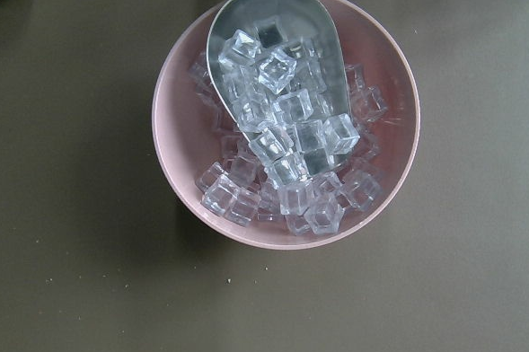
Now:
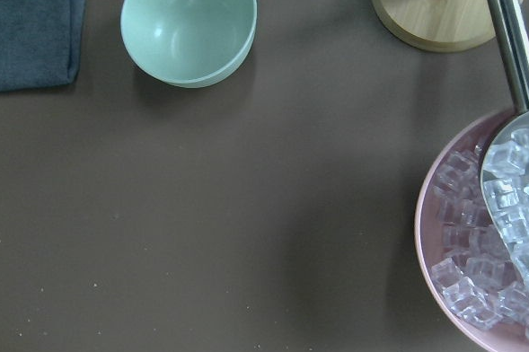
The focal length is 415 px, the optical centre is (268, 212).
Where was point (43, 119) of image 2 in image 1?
out of view
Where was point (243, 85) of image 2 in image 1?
[21, 12]
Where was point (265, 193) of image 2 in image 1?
[49, 122]
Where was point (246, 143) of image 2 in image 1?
[27, 71]
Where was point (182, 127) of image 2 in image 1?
out of view
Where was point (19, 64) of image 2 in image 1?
out of view
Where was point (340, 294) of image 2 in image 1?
[132, 217]
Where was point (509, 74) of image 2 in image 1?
out of view
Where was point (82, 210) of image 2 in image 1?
out of view
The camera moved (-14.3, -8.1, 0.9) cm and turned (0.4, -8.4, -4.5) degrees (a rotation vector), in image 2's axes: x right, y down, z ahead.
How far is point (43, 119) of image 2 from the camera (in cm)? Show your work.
In image 1: out of view, so can't triangulate
Estimated depth ≈ 47.2 cm
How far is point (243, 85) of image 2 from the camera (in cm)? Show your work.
In image 1: (21, 12)
Lens distortion: small
Without the rotation = (21, 12) rotated by (-0.4, 8.4, 4.5) degrees = (113, 14)
Parallax in x = 113 − 243 = -130 px
Pixels from centre = 113 − 268 = -155 px
Depth = (focal length × move right − pixels from centre × move ahead) / parallax = (415 × (-14.3) − (-155) × 0.9) / (-130) = (-5934.5 − (-139.5)) / (-130) = -5795 / (-130) = 44.6 cm
